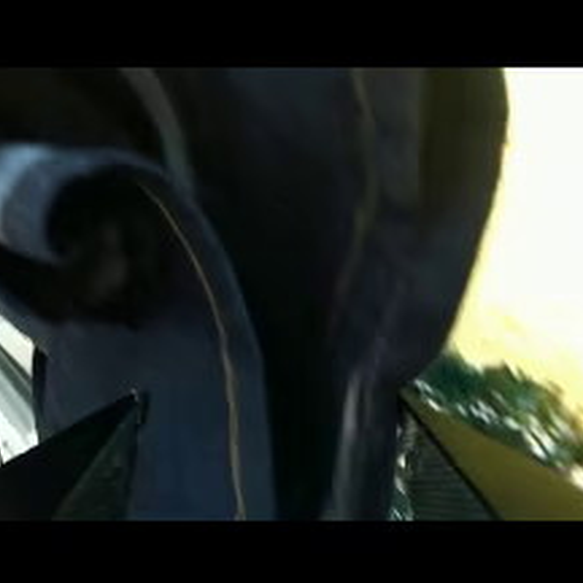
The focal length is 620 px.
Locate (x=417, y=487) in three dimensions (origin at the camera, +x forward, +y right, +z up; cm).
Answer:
(14.9, 3.0, -4.7)

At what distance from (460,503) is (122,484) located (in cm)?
7.7

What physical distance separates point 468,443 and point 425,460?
0.64 inches

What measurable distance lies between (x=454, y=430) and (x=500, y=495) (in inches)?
1.00

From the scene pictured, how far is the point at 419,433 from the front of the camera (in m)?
0.146

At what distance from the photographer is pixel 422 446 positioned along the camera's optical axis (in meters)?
0.144

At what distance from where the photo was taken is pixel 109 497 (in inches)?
5.30

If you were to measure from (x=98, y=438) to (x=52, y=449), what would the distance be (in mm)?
10

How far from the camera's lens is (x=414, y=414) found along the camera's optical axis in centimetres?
14.9

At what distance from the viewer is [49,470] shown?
11.2 cm

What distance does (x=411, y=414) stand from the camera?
0.491 ft

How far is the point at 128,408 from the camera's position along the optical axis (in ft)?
0.480

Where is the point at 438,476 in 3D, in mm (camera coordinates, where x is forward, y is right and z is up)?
(136, 32, -41)

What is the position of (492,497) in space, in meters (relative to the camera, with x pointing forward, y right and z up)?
(0.113, 0.036, -0.037)

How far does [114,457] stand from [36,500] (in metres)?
0.035

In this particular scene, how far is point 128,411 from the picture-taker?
145mm

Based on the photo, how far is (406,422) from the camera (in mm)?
154
